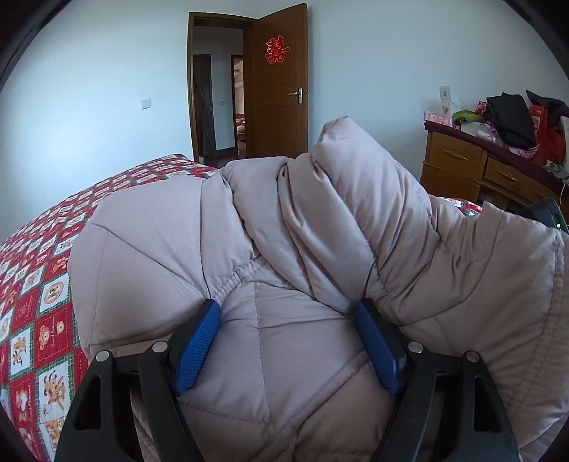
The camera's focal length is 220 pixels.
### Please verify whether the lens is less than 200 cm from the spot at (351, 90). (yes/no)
Yes

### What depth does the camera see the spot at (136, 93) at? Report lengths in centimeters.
Approximately 115.7 cm

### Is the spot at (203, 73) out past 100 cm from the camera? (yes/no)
Yes

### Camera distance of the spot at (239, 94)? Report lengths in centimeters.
Approximately 306.6 cm

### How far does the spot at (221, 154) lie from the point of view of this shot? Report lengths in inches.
Approximately 136.8 in

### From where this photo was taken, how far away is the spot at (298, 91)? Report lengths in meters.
Approximately 1.567 m

